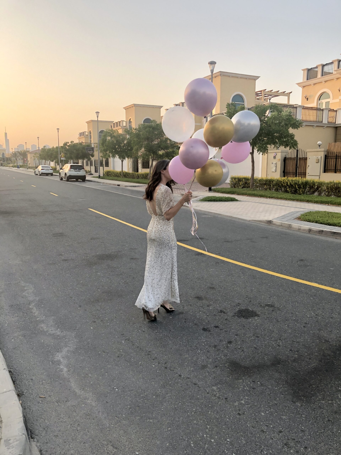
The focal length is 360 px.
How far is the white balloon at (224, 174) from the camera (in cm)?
466.0
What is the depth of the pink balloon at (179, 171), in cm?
409.0
